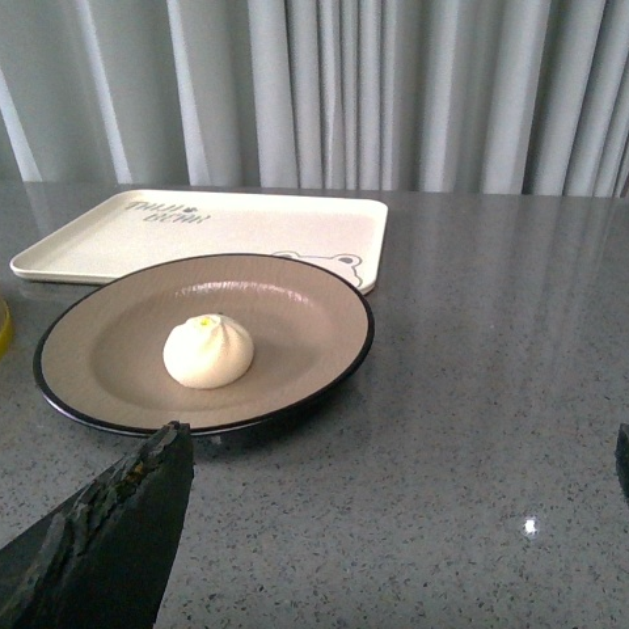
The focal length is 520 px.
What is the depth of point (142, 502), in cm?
7.9
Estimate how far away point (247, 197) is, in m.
0.710
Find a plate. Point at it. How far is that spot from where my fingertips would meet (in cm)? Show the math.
Where the fingertips would meet: at (392, 438), depth ≈ 10.0 cm
Plate: at (98, 367), depth ≈ 34.7 cm
Ahead = object depth - fingertip depth = 34.7 - 10.0 = 24.7 cm
Right of the fingertips ≈ -17.7 cm
Down from the fingertips ≈ 0.9 cm
Distance = √(ahead² + right² + down²) = √(24.7² + (-17.7)² + 0.9²) = 30.4 cm
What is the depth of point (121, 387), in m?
0.336
